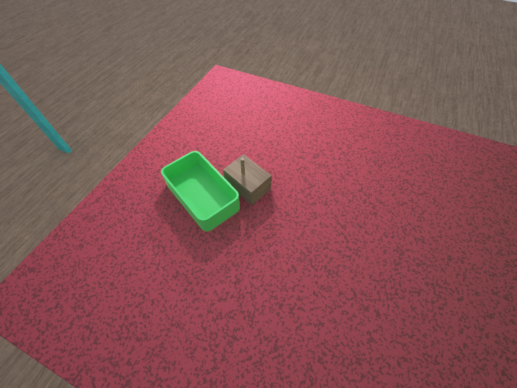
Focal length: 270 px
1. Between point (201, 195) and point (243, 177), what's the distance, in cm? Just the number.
11.6
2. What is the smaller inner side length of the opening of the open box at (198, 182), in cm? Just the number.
9.7
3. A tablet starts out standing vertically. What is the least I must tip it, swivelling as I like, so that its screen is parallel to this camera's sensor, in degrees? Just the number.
56
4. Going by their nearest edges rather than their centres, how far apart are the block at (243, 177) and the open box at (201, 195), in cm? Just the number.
1.1
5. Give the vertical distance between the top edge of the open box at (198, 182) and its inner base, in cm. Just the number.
4.8
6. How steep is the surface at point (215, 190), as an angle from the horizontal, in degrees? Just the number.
0
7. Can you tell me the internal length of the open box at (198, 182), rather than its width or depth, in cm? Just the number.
17.6
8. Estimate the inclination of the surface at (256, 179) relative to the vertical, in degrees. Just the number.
90
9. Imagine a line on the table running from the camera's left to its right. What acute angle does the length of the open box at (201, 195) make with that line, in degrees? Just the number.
50
